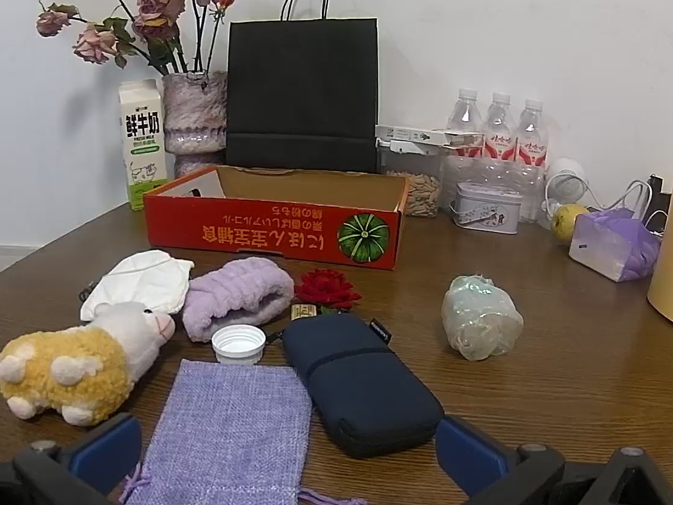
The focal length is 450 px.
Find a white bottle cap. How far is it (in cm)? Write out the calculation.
Pixel: (238, 345)
Edges: (212, 344), (265, 344)
Size in pixels = 265 − 212 = 53 px
Actual size ≈ 4.1 cm
Distance from the camera = focal length × actual size ÷ size in pixels = 450 × 4.1 ÷ 53 = 34.8 cm
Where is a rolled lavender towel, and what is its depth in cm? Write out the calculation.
Pixel: (238, 296)
Edges: (181, 313), (292, 278)
Size in pixels = √((292 − 181)² + (313 − 278)²) = 116 px
Actual size ≈ 9.8 cm
Distance from the camera = focal length × actual size ÷ size in pixels = 450 × 9.8 ÷ 116 = 38.0 cm
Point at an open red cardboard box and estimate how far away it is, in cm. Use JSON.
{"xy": [274, 232], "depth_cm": 52.3}
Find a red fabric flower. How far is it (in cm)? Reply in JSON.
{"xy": [327, 288], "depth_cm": 40.3}
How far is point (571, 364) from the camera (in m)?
0.337
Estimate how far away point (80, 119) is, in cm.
88.2
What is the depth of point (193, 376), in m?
0.317
